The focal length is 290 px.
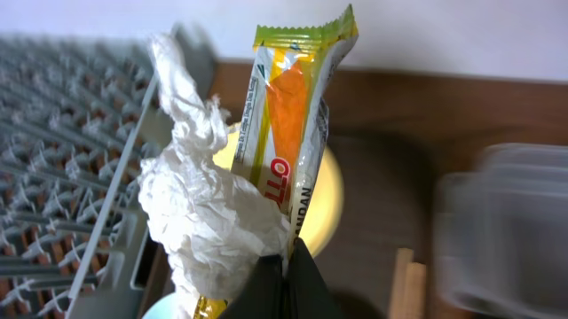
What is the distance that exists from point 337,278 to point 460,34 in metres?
0.30

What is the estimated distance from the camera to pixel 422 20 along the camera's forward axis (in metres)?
0.30

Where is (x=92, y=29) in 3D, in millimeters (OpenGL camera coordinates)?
(-277, 189, -419)

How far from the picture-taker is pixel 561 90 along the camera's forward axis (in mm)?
346

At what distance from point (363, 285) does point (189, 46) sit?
34.7 cm

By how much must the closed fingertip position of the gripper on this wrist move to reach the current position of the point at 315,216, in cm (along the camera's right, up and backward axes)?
(3.9, -3.1, -22.8)

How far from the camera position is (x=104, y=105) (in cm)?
40.6

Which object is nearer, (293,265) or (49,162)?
(293,265)

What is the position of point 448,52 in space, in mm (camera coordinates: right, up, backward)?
(199, 126, -339)

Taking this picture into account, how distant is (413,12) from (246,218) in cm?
30.7

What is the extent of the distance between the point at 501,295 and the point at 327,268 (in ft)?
0.55

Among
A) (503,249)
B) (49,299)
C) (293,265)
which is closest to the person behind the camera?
(293,265)

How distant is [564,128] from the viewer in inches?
13.01

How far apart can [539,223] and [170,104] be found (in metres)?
0.37

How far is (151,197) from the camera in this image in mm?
106

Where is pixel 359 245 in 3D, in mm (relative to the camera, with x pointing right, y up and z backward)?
(86, -95, -315)

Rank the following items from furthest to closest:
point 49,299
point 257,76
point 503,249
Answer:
point 49,299 > point 503,249 > point 257,76

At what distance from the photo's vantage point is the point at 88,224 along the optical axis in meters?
0.35

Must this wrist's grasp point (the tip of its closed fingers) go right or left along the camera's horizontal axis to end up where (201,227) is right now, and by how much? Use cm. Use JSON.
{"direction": "left", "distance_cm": 2.5}

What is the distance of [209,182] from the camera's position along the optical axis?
0.10 meters

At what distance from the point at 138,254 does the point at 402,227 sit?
0.29 m

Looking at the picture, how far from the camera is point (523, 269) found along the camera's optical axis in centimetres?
28.3

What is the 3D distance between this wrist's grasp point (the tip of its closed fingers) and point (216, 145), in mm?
46

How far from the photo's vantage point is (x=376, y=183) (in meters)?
0.33

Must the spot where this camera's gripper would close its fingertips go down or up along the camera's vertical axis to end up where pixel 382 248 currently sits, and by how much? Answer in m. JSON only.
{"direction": "down", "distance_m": 0.063}

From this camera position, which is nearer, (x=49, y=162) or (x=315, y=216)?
(x=315, y=216)
